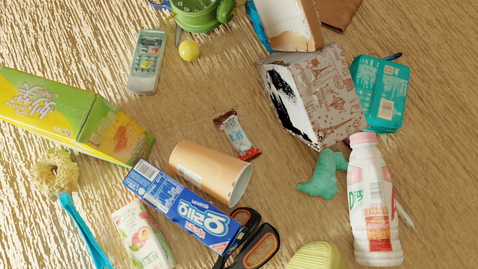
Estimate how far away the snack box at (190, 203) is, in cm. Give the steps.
Endpoints: (130, 170), (238, 245)
Physical span ≈ 20.9 cm
Apparent span = √((238 − 130)² + (245 − 170)²) = 131 px
Focal length ≈ 340 px
Depth = focal length × physical span / apparent span = 340 × 20.9 / 131 = 54.2 cm
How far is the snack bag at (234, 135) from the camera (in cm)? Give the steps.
Endpoints: (222, 114), (251, 160)
Physical span ≈ 9.4 cm
Apparent span = √((251 − 222)² + (160 − 114)²) = 54 px
Depth = focal length × physical span / apparent span = 340 × 9.4 / 54 = 59.2 cm
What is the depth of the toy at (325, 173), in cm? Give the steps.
Endpoints: (336, 150), (314, 196)
Physical span ≈ 8.3 cm
Apparent span = √((336 − 314)² + (196 − 150)²) = 51 px
Depth = focal length × physical span / apparent span = 340 × 8.3 / 51 = 55.3 cm
